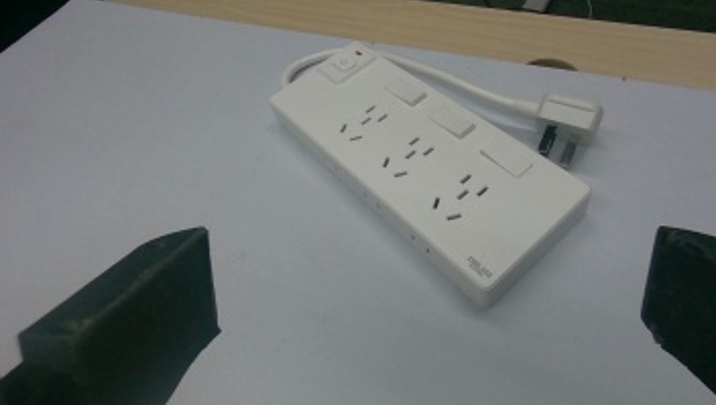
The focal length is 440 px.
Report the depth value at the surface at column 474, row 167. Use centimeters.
Close to 25.3 centimeters.

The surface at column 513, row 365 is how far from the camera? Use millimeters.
Its depth is about 211 millimeters.

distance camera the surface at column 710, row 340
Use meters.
Looks like 0.071 meters.

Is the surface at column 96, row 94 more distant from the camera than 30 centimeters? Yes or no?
yes

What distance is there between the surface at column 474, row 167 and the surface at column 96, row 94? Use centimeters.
Straight line: 36.5 centimeters.

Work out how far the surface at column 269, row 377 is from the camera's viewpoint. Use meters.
I'd say 0.236 meters.

